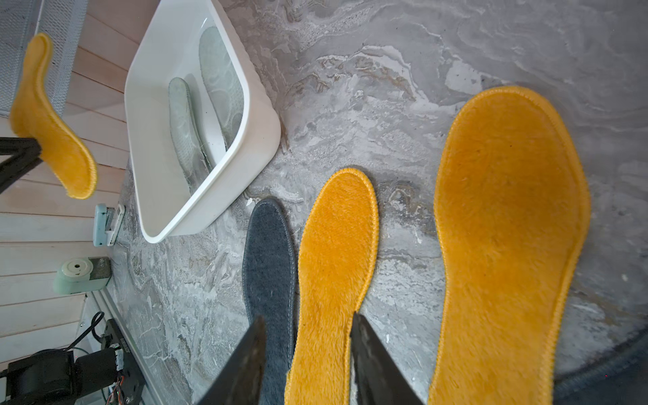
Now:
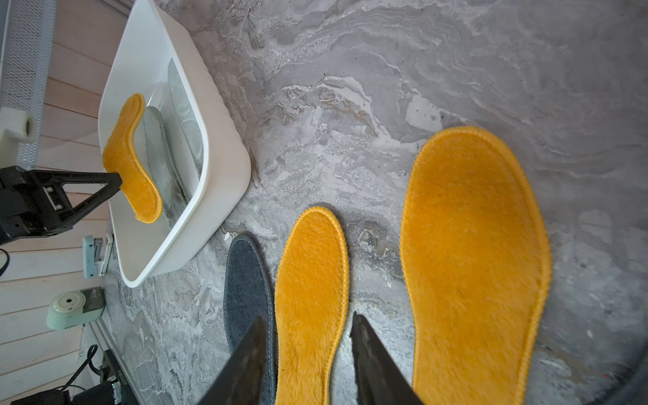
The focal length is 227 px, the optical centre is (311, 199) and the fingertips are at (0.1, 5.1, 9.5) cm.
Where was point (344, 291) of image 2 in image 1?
[373, 247]
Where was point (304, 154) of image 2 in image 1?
[337, 120]
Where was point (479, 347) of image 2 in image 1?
[513, 291]
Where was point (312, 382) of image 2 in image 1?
[335, 336]
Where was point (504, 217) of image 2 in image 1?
[544, 168]
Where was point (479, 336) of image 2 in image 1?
[514, 281]
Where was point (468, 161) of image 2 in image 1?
[509, 118]
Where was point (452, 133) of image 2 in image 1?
[494, 93]
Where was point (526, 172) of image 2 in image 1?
[567, 127]
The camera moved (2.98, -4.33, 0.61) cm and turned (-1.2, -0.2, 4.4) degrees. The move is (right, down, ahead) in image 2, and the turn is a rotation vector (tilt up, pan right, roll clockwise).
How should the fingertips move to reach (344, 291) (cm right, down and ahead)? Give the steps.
In image 1: (373, 247)
Lens distortion: small
Corrected for the turn = (373, 247) rotated by (1.2, 0.2, -4.4) degrees = (377, 237)
Shift in y = 237 - 291 = -54 px
Pixels from centre = 237 - 199 = 38 px
Depth = (focal length * move down - pixels from centre * move ahead) / shift = (227 * (-4.33) - 38 * 0.61) / (-54) = (-982.91 - 23.18) / (-54) = -1006.09 / (-54) = 18.6 cm
Right of the camera ≈ 2.8 cm
Down from the camera ≈ 7.1 cm
From the fingertips = (right, down, depth) - fingertips = (2.8, 7.1, 18.6) - (0.1, 5.1, 9.5) = (2.7, 2.0, 9.1) cm
Between the fingers? no
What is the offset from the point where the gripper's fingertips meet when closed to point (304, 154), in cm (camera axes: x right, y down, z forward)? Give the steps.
In image 1: (337, 120)
Lens distortion: small
Corrected for the turn = (337, 120) rotated by (1.2, 0.2, -4.4) degrees = (332, 113)
Shift in y = 113 - 154 = -41 px
Pixels from centre = 113 - 199 = -86 px
Depth = (focal length * move down - pixels from centre * move ahead) / shift = (227 * (-4.33) - (-86) * 0.61) / (-41) = (-982.91 - (-52.46)) / (-41) = -930.45 / (-41) = 22.7 cm
Right of the camera ≈ -0.6 cm
Down from the camera ≈ -4.2 cm
From the fingertips = (right, down, depth) - fingertips = (-0.6, -4.2, 22.7) - (0.1, 5.1, 9.5) = (-0.7, -9.3, 13.2) cm
Between the fingers? no
